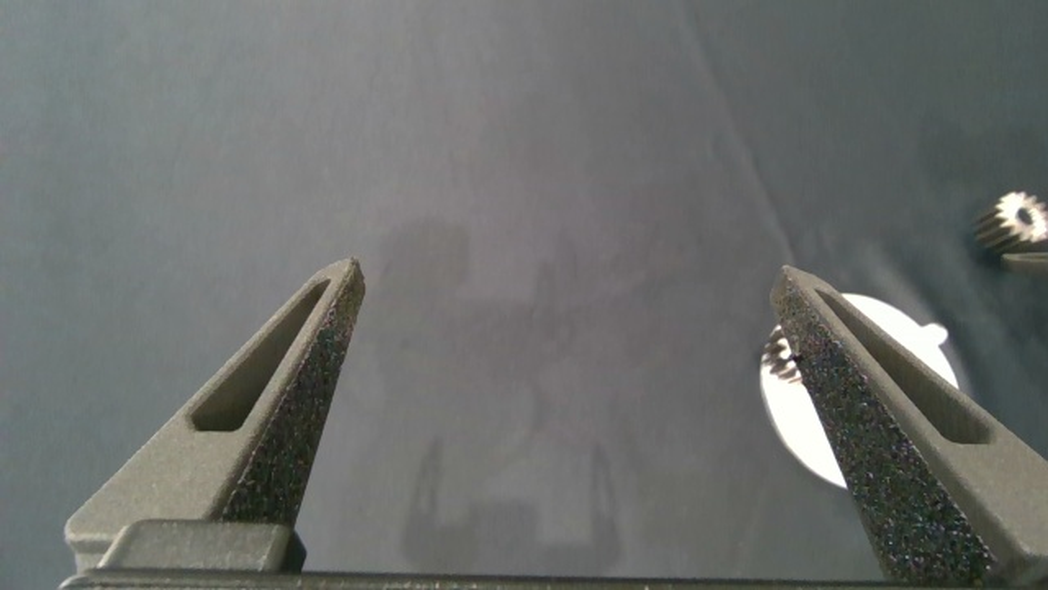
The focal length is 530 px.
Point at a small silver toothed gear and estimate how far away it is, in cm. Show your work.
Pixel: (1012, 223)
Endpoints: (1011, 192), (1011, 251)
Size in the image = 251 - 192 = 59 px
Real size ≈ 4.7 cm
Distance = focal length * real size / size in the image = 530 * 4.7 / 59 = 42.2 cm
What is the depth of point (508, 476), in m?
0.343
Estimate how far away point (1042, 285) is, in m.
0.412
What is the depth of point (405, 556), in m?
0.324
